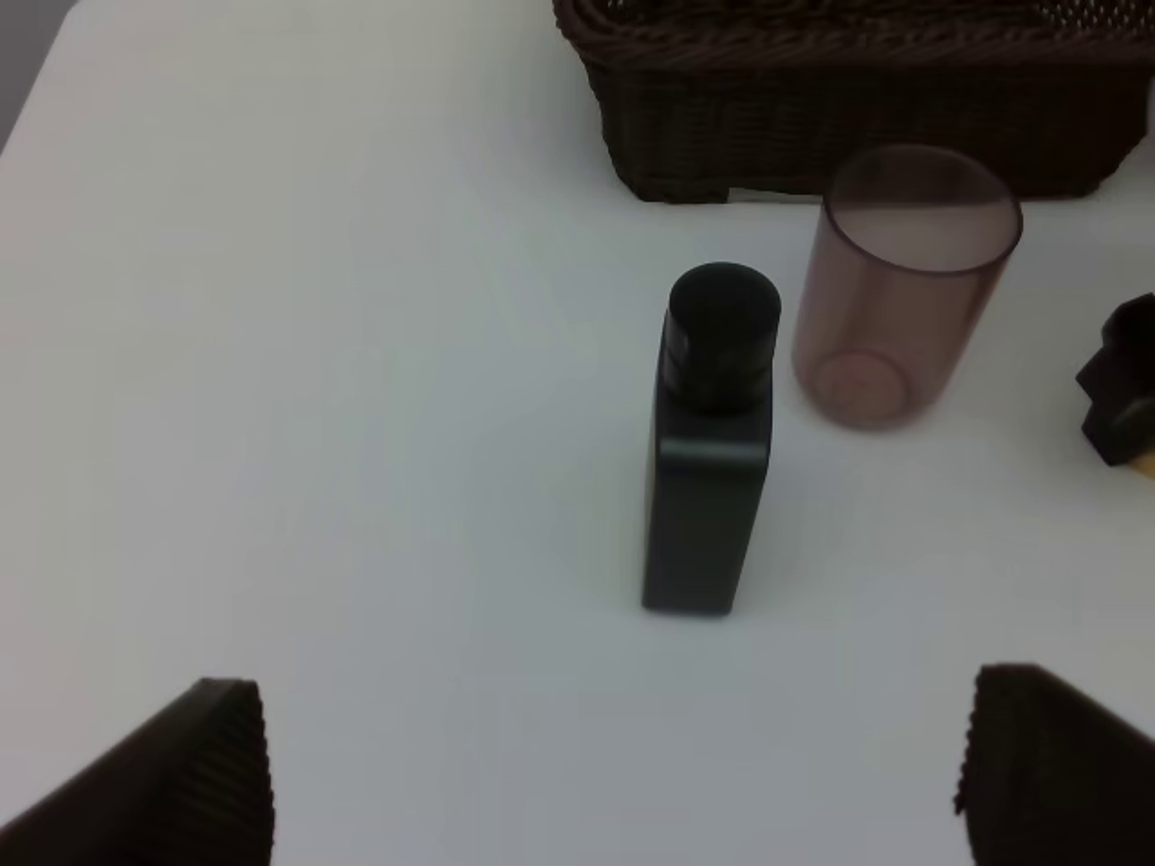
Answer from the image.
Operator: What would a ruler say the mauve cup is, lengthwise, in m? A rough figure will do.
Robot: approximately 0.11m
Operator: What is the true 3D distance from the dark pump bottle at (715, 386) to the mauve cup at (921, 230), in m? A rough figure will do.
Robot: approximately 0.14m
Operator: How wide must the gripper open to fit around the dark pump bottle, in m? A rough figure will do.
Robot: approximately 0.03m
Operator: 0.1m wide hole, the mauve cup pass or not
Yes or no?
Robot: yes
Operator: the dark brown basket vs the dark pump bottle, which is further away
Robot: the dark brown basket
